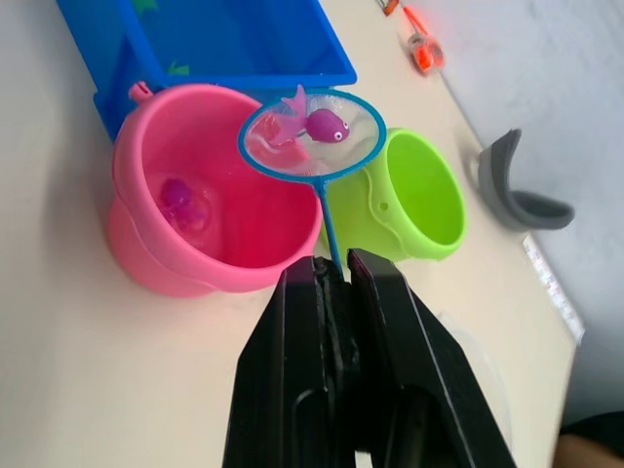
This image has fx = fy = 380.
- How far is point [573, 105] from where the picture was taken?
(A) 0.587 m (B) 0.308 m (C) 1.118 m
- (A) 0.587 m
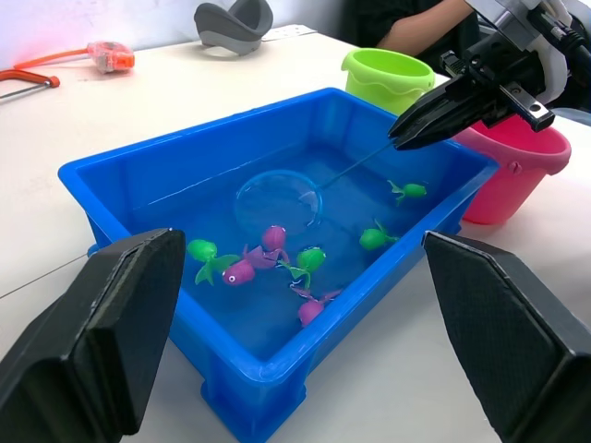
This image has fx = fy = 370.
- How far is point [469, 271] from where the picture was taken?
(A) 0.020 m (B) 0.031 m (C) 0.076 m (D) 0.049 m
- (C) 0.076 m
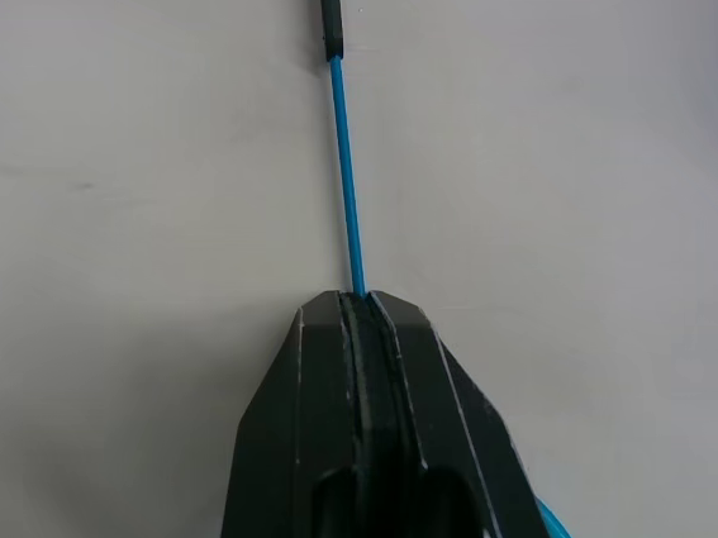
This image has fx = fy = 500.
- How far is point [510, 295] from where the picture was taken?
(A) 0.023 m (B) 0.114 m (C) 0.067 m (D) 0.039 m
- (B) 0.114 m
